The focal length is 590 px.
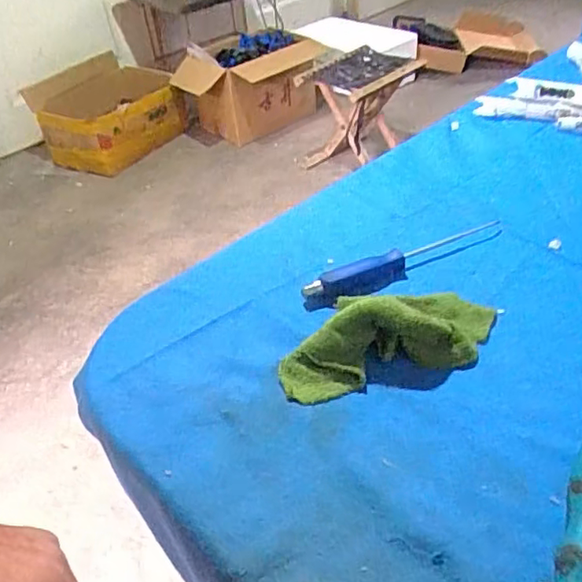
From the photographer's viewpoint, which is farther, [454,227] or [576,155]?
[576,155]

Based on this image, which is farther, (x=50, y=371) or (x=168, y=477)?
(x=50, y=371)

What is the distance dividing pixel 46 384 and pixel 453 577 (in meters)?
1.187

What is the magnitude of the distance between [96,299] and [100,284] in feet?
0.260

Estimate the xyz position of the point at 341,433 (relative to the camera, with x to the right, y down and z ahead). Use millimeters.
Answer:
(33, 92, 383)

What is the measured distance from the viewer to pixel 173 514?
14.21 inches

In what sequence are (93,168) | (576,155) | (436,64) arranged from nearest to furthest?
(576,155) < (93,168) < (436,64)

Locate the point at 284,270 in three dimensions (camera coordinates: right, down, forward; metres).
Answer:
(-0.006, -0.017, 0.516)

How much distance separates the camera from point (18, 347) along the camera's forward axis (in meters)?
1.417

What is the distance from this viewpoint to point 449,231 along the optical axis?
1.758ft

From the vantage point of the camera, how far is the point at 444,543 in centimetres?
32.2

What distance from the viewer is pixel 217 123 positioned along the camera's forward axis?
2.187 metres

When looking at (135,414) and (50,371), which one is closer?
(135,414)

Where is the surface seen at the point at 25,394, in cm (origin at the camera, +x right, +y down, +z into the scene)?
(-58.5, 22.8, 130.7)

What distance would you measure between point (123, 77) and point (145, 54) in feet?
0.425

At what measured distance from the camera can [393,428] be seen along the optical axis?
1.259 ft

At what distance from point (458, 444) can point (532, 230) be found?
9.67 inches

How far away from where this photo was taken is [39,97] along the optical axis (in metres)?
2.466

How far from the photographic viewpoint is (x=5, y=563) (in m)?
0.272

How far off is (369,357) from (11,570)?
248mm

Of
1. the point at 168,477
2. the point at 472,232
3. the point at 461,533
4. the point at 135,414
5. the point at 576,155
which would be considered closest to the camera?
the point at 461,533

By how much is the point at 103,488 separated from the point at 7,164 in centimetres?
150.0

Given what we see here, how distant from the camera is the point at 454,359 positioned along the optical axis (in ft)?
1.363
